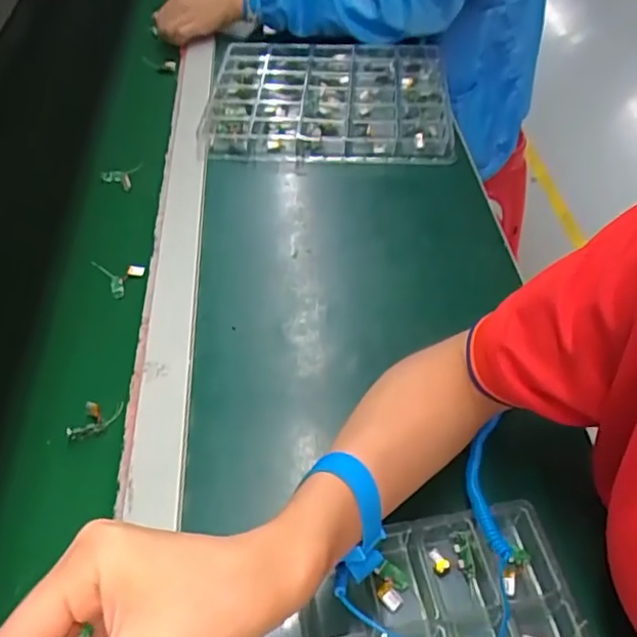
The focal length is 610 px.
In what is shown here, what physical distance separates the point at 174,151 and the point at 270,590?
1.866ft

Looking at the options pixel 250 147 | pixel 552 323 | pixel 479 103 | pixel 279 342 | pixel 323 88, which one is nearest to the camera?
pixel 552 323

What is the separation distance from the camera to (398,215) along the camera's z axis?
623 millimetres

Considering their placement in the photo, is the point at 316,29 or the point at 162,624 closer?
the point at 162,624

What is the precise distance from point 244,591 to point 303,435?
0.229 m

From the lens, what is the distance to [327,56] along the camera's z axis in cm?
80.9

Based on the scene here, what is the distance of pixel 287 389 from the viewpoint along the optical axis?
0.496 meters

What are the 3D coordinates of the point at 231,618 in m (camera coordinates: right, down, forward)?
(-0.033, 0.113, 0.229)

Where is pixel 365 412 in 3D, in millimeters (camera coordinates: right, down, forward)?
(28, 56, 365)

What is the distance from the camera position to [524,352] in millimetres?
339

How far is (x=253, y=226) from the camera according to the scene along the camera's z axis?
0.627m

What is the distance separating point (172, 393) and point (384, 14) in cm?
65.3

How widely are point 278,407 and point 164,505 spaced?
0.113 meters

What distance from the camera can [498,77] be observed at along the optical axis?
98.2 cm

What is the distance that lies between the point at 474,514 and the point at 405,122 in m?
0.465

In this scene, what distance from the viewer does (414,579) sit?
0.387m

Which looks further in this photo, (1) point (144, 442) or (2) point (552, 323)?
(1) point (144, 442)

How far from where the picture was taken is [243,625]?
23.0cm

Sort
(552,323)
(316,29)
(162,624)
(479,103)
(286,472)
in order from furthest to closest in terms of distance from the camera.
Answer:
(479,103) > (316,29) > (286,472) > (552,323) > (162,624)

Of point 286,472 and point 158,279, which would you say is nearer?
point 286,472

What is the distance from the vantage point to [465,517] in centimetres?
39.4

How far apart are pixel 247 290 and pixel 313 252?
0.079m

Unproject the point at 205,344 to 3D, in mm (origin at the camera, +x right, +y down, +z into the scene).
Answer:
(-96, 22, 514)
